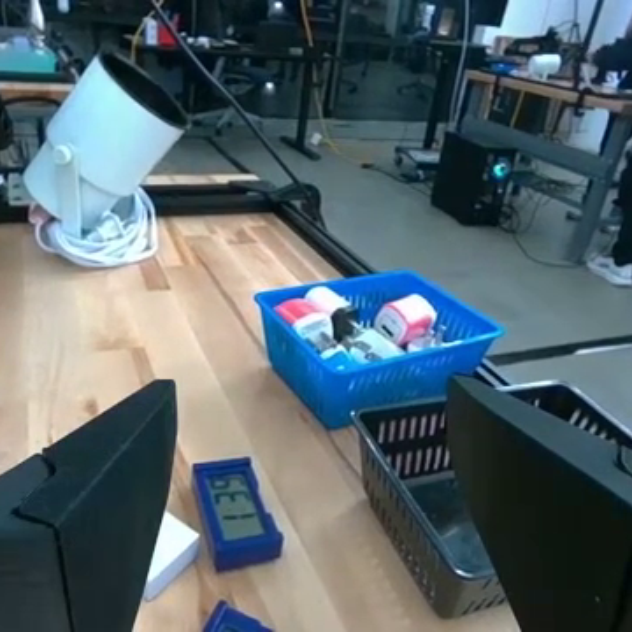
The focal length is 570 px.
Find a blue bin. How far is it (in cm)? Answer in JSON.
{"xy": [395, 380], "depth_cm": 37.9}
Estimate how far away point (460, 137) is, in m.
3.446
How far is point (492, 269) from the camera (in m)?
2.905
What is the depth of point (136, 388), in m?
0.413
